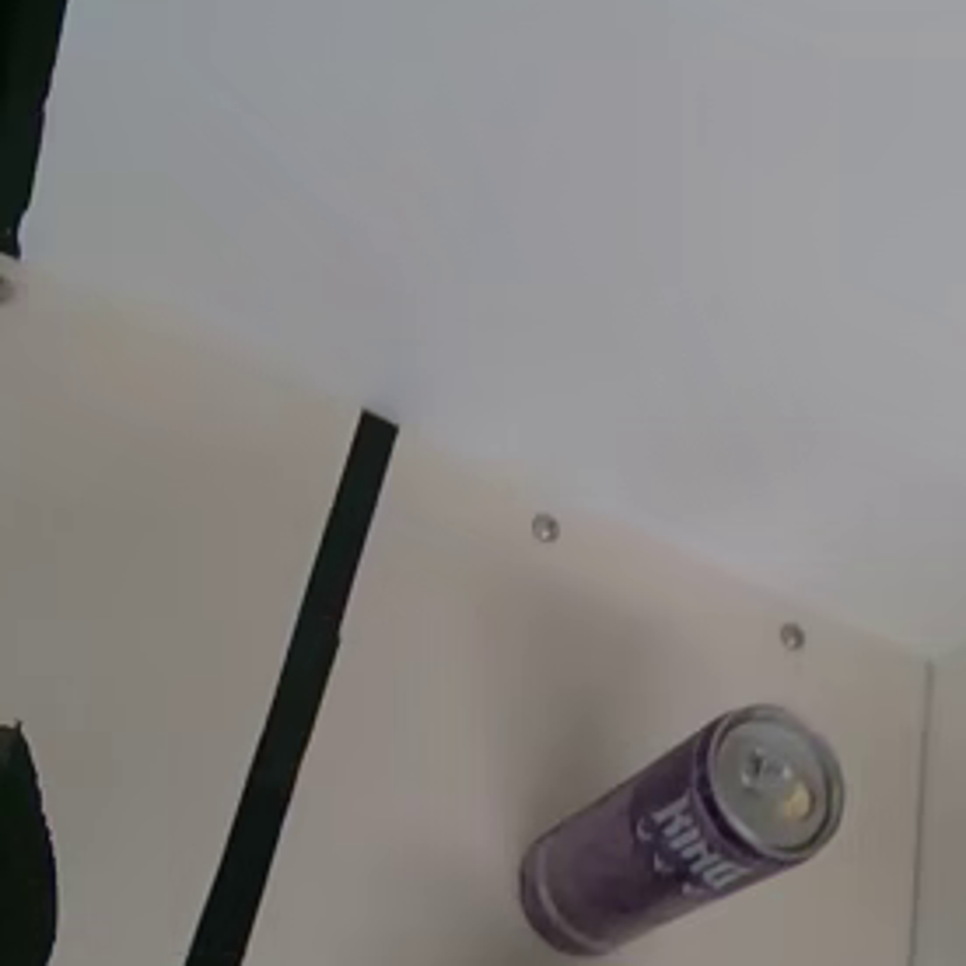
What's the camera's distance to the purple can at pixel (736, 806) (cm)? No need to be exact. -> Its depth is about 45 cm.
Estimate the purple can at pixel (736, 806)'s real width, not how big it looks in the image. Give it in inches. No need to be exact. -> About 2 in.
